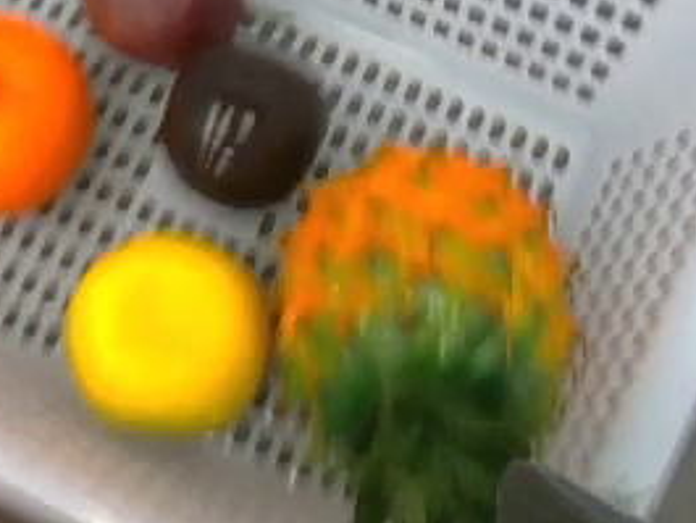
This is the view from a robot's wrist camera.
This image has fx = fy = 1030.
Which of these two is further from the camera: point x=460, y=356, point x=45, y=272?
Answer:
Point x=45, y=272
Which of these two is further from the camera: point x=534, y=327, point x=74, y=14?
Answer:
Point x=74, y=14
Which of these two is further from the camera: point x=531, y=437, point x=676, y=513?
Answer:
Point x=676, y=513
How far away from the viewer does point x=332, y=342 sit, in cm? No need to be exact. Don't use digits.
Answer:
Thirty-one centimetres
need distance point x=676, y=513 to point x=74, y=14
Answer in cm. No need to be exact. Don't use digits.
Answer:
Thirty-two centimetres
What's the straight distance from point x=460, y=356 over to point x=531, y=437, in cm? No need to be exact. Don't use digits.
Answer:
Three centimetres
